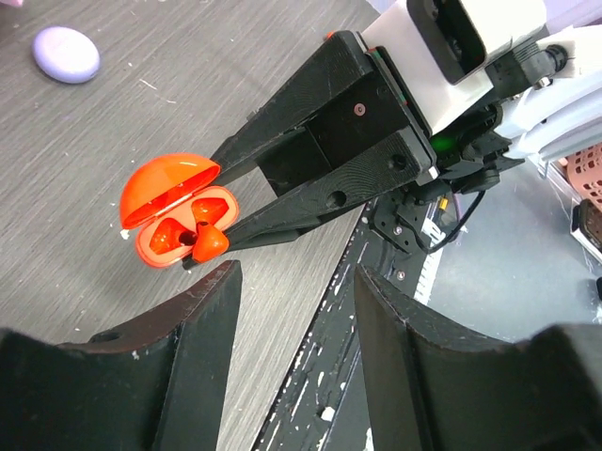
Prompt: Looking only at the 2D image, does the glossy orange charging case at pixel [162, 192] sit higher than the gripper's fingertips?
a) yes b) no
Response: a) yes

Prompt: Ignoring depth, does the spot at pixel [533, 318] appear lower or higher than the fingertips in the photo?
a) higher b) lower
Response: b) lower

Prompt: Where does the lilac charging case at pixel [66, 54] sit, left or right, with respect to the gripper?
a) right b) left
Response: b) left

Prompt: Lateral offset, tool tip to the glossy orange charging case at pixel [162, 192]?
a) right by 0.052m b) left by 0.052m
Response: b) left by 0.052m

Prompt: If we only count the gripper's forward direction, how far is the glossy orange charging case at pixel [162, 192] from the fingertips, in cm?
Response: 1.9cm

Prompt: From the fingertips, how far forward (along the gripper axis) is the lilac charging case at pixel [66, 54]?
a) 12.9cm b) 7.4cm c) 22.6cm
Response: c) 22.6cm

